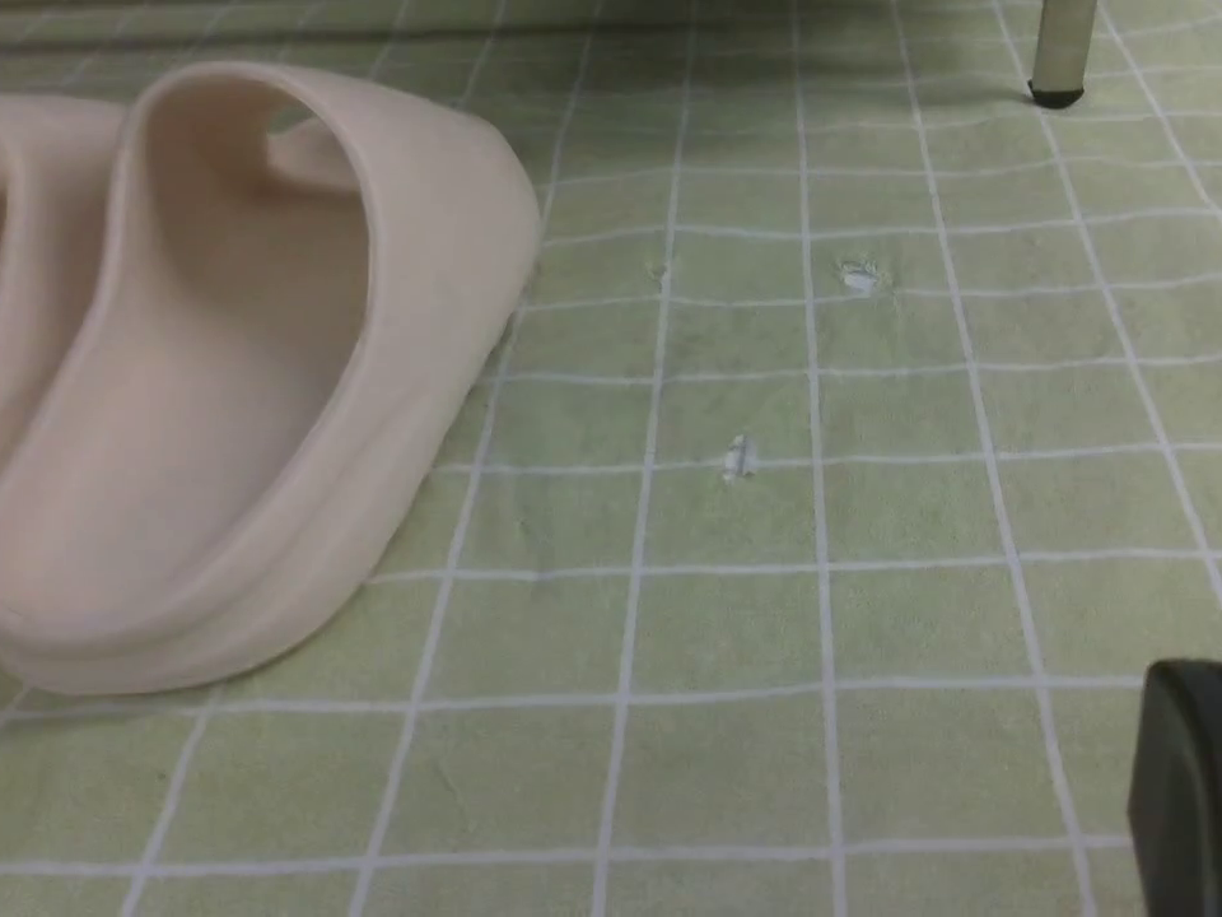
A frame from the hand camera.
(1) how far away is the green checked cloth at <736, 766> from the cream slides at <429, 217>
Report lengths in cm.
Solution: It comes to 18 centimetres.
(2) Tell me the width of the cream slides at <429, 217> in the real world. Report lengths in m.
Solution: About 0.10 metres.
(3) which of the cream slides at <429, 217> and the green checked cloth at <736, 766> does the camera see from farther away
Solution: It's the cream slides.
